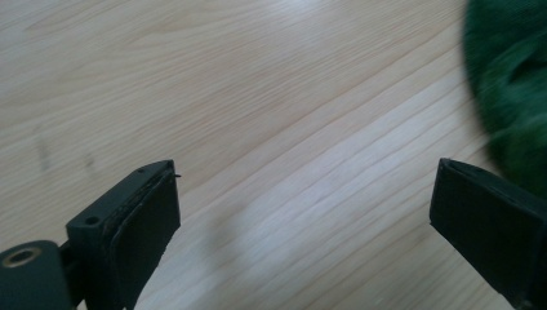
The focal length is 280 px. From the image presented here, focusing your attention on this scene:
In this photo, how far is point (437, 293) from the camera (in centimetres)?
10.7

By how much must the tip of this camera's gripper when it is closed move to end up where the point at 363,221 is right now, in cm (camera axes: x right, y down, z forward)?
(2.9, 2.1, 0.7)

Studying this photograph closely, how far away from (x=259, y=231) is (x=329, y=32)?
11.8 centimetres

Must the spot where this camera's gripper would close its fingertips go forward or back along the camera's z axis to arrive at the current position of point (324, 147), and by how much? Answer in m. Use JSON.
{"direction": "forward", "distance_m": 0.021}

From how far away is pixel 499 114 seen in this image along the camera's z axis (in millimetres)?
129

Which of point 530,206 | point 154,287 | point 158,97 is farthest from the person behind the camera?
point 158,97

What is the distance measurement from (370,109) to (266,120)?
0.053m

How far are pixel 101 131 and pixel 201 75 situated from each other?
0.062 m

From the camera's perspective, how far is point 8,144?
0.499ft

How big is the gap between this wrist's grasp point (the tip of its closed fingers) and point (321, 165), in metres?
0.022

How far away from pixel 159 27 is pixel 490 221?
19.2cm

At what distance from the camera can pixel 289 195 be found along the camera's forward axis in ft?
0.417

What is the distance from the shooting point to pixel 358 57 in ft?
0.505

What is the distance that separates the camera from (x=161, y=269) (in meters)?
0.120

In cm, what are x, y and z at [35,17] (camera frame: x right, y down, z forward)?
(-16.2, -9.4, 19.0)

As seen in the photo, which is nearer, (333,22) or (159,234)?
(159,234)

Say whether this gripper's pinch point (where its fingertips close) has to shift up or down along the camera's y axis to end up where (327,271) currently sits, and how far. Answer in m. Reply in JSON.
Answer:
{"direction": "down", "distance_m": 0.040}

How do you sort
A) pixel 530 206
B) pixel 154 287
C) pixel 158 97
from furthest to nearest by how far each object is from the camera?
pixel 158 97, pixel 154 287, pixel 530 206

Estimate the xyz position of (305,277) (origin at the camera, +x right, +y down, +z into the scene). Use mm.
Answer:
(13, 50, 114)

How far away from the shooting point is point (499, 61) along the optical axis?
0.136 m

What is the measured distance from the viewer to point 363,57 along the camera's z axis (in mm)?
154

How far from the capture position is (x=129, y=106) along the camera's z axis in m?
0.154

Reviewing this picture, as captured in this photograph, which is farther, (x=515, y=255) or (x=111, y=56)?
(x=111, y=56)

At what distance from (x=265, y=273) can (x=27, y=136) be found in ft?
0.490

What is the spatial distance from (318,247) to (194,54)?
0.416ft

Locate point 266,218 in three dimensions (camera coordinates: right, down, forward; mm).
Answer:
(-3, 28, 124)
